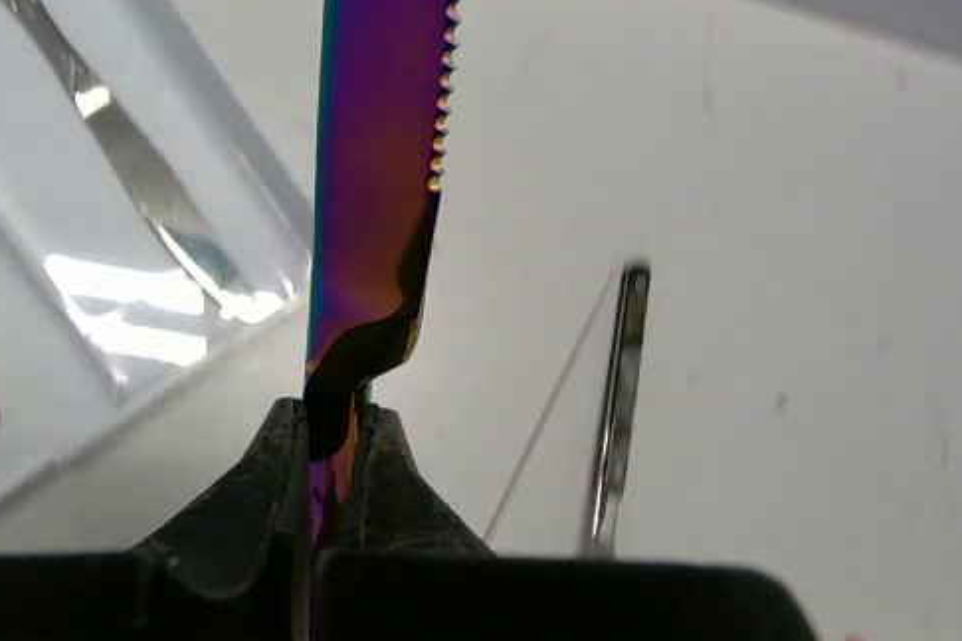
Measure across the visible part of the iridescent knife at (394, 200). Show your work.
True size ≈ 1.8 cm
Edges: (317, 196), (437, 203)
Size in the image = √((437 − 317)² + (203 − 196)²) = 120 px
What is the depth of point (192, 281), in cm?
33.1
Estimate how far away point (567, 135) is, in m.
0.39
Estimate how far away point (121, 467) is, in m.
0.32
